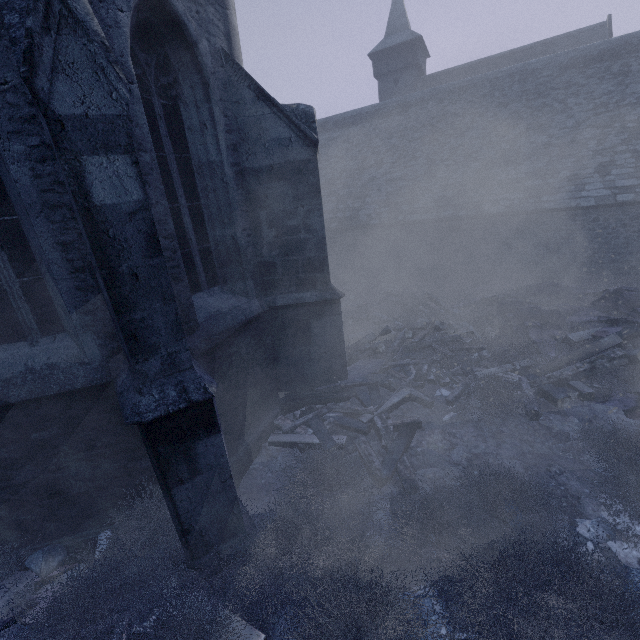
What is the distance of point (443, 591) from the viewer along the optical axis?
316 cm

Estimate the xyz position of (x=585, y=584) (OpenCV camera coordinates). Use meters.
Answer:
(2.41, 2.40, 2.90)

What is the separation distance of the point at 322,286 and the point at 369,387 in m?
2.43

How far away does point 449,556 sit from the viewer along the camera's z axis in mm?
3504

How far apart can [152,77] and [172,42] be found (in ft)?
1.68

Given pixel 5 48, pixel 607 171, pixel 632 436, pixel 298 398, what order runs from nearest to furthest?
pixel 5 48 < pixel 632 436 < pixel 298 398 < pixel 607 171

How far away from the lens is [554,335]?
7484mm

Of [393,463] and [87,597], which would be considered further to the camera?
[393,463]

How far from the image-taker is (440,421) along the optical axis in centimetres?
570

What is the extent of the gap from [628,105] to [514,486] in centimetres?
1566

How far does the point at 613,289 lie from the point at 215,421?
1136cm

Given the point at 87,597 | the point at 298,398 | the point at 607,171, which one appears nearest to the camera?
the point at 87,597

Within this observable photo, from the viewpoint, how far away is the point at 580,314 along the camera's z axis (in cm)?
832

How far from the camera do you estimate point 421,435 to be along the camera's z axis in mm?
5402

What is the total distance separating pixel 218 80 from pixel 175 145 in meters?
1.15

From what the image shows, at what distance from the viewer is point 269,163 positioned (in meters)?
5.21

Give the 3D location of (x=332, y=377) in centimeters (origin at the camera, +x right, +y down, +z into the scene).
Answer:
(25, 114, 637)

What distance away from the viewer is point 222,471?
3.43 m

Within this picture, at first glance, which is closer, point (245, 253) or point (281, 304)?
point (245, 253)

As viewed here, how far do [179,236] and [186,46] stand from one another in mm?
2429

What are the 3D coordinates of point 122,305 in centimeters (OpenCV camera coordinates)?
(-166, -12, 269)

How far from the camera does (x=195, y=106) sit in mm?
4496

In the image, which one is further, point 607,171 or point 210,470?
point 607,171
